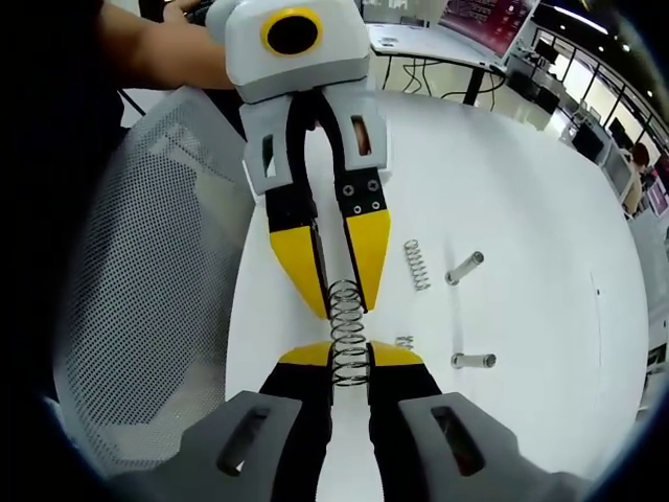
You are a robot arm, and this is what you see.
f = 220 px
1. I'm wondering how far the loose spring at (416, 264) is from the point at (161, 187). [centimetres] Just the number.
27.7
2. Roughly how far is the point at (342, 248) from the point at (243, 381) in the actual scene, in centimetres? Just the number.
17.2
3. Tell me the distance between the point at (207, 246) and the point at (389, 81). [centimetres] Just the number.
83.7
4. What's the range from the camera to the point at (389, 81), in centimetres? Just the number.
65.9
